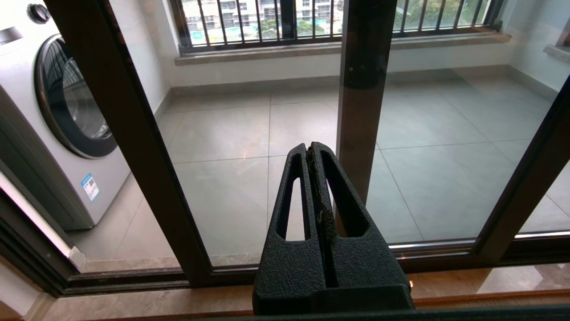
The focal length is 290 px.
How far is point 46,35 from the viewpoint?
0.965m

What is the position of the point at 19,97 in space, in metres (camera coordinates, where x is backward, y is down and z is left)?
(-0.851, -0.189, 0.800)

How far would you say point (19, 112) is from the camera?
85.5cm

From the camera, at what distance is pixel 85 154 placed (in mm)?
1092

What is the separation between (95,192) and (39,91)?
0.437 m

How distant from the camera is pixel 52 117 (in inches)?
37.41

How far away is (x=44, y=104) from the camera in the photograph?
92.3 cm

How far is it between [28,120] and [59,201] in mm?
357

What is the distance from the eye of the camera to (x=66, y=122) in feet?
3.302

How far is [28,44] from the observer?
890mm

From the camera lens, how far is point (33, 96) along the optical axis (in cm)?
89.1

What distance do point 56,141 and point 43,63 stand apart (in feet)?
0.847

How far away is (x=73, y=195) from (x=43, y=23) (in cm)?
60.8

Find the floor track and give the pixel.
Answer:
(445, 249)

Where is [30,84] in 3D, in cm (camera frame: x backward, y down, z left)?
(-88.4, -23.8, 79.9)
